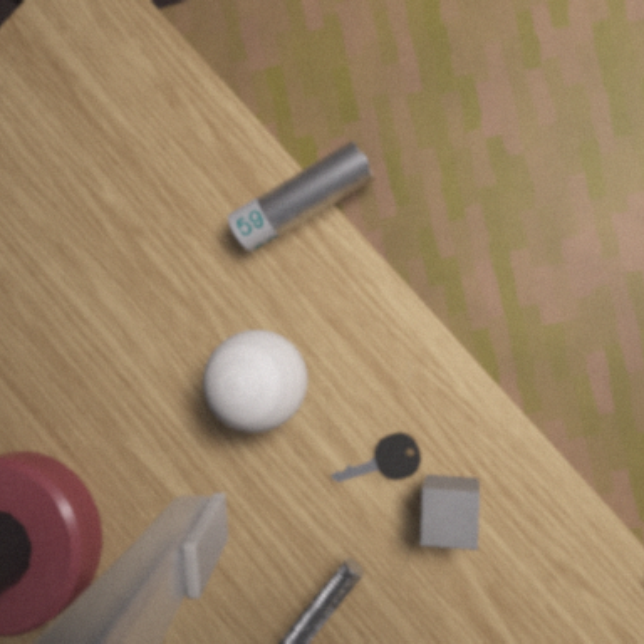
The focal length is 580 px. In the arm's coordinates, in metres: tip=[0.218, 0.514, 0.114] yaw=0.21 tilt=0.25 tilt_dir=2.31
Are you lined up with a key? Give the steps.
Key: pixel (388, 460)
Where the gripper would land: (462, 395)
Gap right in the picture ~ -0.036 m
Gap up in the picture ~ -0.032 m
Picture right, in the arm's axes = (cos(yaw), sin(yaw)) = (cos(0.21), sin(0.21)) = (0.978, 0.208)
Picture up, in the arm's axes = (-sin(yaw), cos(yaw)) = (-0.208, 0.978)
Move = gap right * picture right + gap up * picture up = -0.036 * (0.978, 0.208) + (-0.032) * (-0.208, 0.978) = (-0.029, -0.039) m
New position = tip + move = (0.218, 0.514) + (-0.029, -0.039) = (0.189, 0.475) m
Length of the move = sqrt((-0.029)**2 + (-0.039)**2) = 0.049 m
Lined up (within 0.02 m)? 0.049 >= 0.02, so no
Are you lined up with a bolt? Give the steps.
Bolt: pixel (324, 602)
Where the gripper would land: (462, 395)
Gap right in the picture ~ -0.064 m
Gap up in the picture ~ -0.098 m
Picture right, in the arm's axes = (cos(yaw), sin(yaw)) = (cos(0.21), sin(0.21)) = (0.978, 0.208)
Picture up, in the arm's axes = (-sin(yaw), cos(yaw)) = (-0.208, 0.978)
Move = gap right * picture right + gap up * picture up = -0.064 * (0.978, 0.208) + (-0.098) * (-0.208, 0.978) = (-0.042, -0.109) m
New position = tip + move = (0.218, 0.514) + (-0.042, -0.109) = (0.176, 0.405) m
Length of the move = sqrt((-0.042)**2 + (-0.109)**2) = 0.117 m
Lined up (within 0.02 m)? 0.117 >= 0.02, so no
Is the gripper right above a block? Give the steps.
Block: pixel (450, 512)
Where the gripper would land: (462, 395)
Gap right in the picture ~ -0.004 m
Gap up in the picture ~ -0.049 m
Picture right, in the arm's axes = (cos(yaw), sin(yaw)) = (cos(0.21), sin(0.21)) = (0.978, 0.208)
Picture up, in the arm's axes = (-sin(yaw), cos(yaw)) = (-0.208, 0.978)
Move = gap right * picture right + gap up * picture up = -0.004 * (0.978, 0.208) + (-0.049) * (-0.208, 0.978) = (0.006, -0.049) m
New position = tip + move = (0.218, 0.514) + (0.006, -0.049) = (0.224, 0.465) m
Length of the move = sqrt(0.006**2 + (-0.049)**2) = 0.049 m
Lined up (within 0.02 m)? 0.049 >= 0.02, so no
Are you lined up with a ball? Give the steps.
Ball: pixel (255, 381)
Where the gripper would land: (462, 395)
Gap right in the picture ~ -0.086 m
Gap up in the picture ~ 0.009 m
Picture right, in the arm's axes = (cos(yaw), sin(yaw)) = (cos(0.21), sin(0.21)) = (0.978, 0.208)
Picture up, in the arm's axes = (-sin(yaw), cos(yaw)) = (-0.208, 0.978)
Move = gap right * picture right + gap up * picture up = -0.086 * (0.978, 0.208) + 0.009 * (-0.208, 0.978) = (-0.086, -0.009) m
New position = tip + move = (0.218, 0.514) + (-0.086, -0.009) = (0.132, 0.505) m
Length of the move = sqrt((-0.086)**2 + (-0.009)**2) = 0.086 m
Lined up (within 0.02 m)? 0.086 >= 0.02, so no
